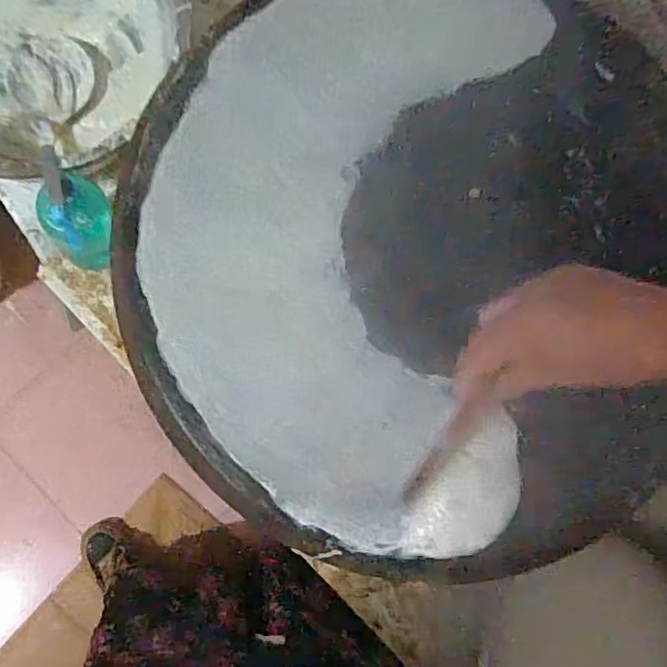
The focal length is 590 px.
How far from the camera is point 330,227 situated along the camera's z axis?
1.679 feet

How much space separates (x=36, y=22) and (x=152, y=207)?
1.692 ft

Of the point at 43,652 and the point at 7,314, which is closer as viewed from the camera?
the point at 43,652

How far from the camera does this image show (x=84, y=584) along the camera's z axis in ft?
3.786

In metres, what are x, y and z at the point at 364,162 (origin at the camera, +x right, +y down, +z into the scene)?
(0.024, -0.136, 0.520)

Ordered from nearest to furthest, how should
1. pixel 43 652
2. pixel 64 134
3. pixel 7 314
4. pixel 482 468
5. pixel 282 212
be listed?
pixel 482 468 → pixel 282 212 → pixel 64 134 → pixel 43 652 → pixel 7 314

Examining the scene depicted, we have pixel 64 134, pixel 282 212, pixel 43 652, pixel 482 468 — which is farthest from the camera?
pixel 43 652

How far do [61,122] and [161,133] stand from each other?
1.289ft

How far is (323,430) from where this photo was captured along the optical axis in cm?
48.0

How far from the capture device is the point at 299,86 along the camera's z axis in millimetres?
530

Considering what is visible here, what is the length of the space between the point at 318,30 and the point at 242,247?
19.4 centimetres

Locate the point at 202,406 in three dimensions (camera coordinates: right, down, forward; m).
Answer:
(-0.106, 0.061, 0.466)

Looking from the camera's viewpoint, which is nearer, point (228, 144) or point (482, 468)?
point (482, 468)

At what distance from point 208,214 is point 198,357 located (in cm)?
11.9

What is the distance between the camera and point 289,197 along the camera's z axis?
514mm

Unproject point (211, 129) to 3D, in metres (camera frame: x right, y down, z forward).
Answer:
(-0.102, -0.163, 0.514)

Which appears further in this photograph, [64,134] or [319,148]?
[64,134]

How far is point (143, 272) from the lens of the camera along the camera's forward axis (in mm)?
483

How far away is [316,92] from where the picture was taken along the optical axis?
20.89 inches

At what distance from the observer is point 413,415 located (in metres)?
0.486

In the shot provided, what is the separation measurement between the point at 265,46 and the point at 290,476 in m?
0.358

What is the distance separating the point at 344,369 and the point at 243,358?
8.4 cm

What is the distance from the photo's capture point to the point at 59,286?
76.6 centimetres
